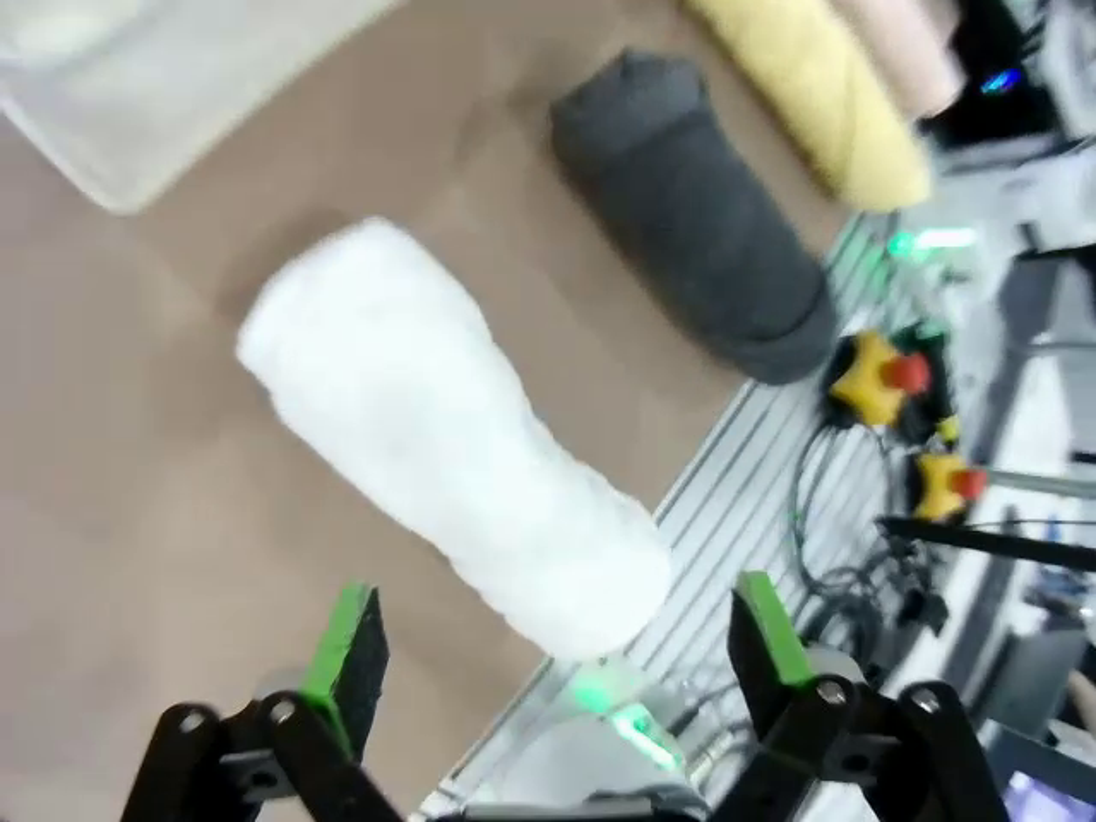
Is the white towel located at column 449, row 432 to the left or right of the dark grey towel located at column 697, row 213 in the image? Left
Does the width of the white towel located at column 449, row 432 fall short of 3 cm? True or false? False
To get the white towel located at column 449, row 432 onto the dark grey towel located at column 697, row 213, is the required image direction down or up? Up
